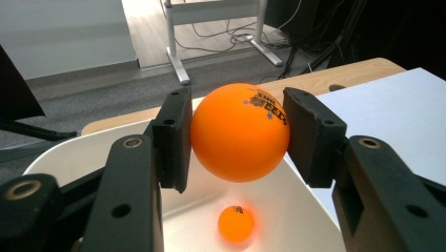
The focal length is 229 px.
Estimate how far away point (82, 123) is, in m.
1.331
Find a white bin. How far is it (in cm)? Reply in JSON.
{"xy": [67, 152], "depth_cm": 18.4}
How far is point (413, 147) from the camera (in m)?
0.393
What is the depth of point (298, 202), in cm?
17.3
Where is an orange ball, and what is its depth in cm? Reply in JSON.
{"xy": [239, 131], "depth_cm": 9.4}
